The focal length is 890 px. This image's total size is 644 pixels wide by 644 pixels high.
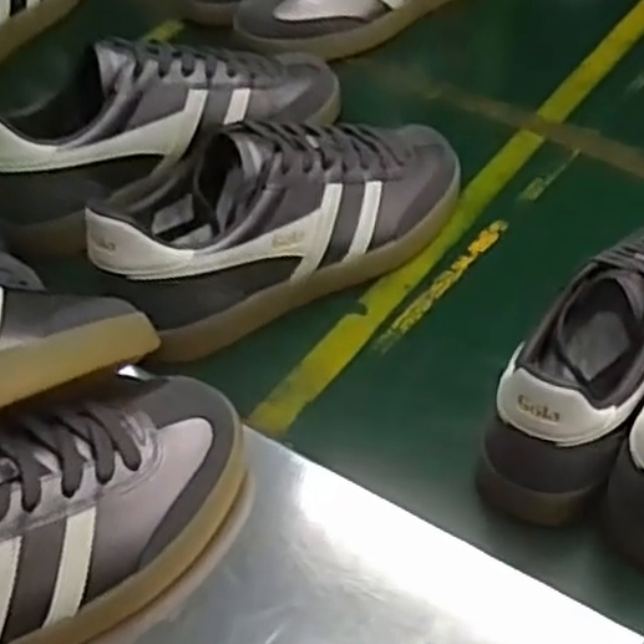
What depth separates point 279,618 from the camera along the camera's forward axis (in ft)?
1.320

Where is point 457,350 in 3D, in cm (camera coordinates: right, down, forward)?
(8.8, 1.8, 57.1)

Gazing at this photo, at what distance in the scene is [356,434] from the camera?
527mm

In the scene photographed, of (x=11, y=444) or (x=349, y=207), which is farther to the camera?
(x=349, y=207)

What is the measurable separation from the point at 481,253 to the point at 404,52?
330 millimetres

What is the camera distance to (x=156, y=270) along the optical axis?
0.525 m

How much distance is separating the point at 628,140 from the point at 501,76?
452mm

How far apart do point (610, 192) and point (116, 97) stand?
357mm

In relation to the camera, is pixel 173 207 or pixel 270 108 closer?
pixel 173 207

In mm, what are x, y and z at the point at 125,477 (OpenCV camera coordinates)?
(-88, 71, 410)

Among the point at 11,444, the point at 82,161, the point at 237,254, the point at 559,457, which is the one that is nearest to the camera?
the point at 11,444

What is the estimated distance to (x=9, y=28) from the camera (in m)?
0.828

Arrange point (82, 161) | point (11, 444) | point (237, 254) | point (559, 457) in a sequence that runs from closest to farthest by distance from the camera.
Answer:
1. point (11, 444)
2. point (559, 457)
3. point (237, 254)
4. point (82, 161)

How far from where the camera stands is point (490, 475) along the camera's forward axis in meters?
0.474

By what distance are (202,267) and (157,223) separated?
2.45 inches

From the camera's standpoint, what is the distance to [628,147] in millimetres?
698

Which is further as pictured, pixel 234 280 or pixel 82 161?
pixel 82 161

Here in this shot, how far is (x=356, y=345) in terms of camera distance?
0.568m

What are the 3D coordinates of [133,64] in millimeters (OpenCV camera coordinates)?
(-118, -163, 618)

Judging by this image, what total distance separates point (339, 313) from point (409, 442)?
0.351ft

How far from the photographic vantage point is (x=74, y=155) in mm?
613

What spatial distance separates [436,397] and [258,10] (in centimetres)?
39.4

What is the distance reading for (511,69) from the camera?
3.686 ft
